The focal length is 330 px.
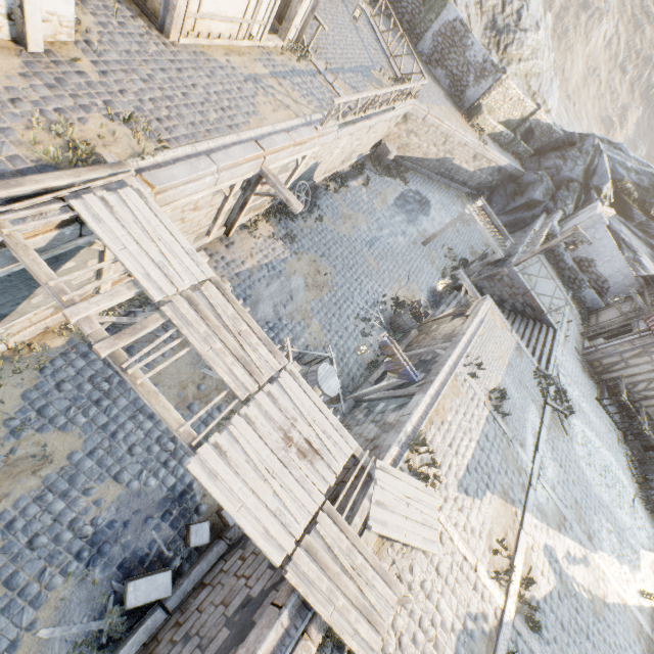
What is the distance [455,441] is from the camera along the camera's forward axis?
330 inches

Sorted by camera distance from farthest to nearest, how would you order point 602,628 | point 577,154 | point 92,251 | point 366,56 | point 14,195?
point 577,154 → point 366,56 → point 602,628 → point 92,251 → point 14,195

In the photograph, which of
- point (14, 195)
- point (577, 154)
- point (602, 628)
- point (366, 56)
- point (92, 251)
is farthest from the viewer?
point (577, 154)

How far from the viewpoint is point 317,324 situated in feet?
38.6

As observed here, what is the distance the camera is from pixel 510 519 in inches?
331

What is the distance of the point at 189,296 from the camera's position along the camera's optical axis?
18.1ft

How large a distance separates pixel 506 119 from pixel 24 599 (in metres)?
34.5

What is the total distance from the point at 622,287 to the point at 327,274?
18.7 metres

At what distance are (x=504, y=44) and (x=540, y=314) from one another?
2413cm

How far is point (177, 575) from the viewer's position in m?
6.75

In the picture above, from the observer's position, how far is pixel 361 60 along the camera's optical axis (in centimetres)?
1580

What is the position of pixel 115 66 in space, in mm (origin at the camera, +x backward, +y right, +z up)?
(-6973, -4500, 5545)

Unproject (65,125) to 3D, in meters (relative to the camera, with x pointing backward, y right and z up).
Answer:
(-5.61, -4.48, 3.46)

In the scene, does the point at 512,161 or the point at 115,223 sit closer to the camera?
the point at 115,223

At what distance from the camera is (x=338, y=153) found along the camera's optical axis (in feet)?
47.3

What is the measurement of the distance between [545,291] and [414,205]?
8.93 meters

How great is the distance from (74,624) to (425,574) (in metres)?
6.33

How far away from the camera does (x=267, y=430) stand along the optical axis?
5.35m

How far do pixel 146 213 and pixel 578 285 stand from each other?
78.7ft

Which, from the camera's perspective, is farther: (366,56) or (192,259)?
(366,56)

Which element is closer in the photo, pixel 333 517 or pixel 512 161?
pixel 333 517

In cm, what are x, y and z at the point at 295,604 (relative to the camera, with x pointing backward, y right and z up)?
(-480, -46, -407)

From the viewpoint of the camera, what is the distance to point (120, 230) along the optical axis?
5.30m
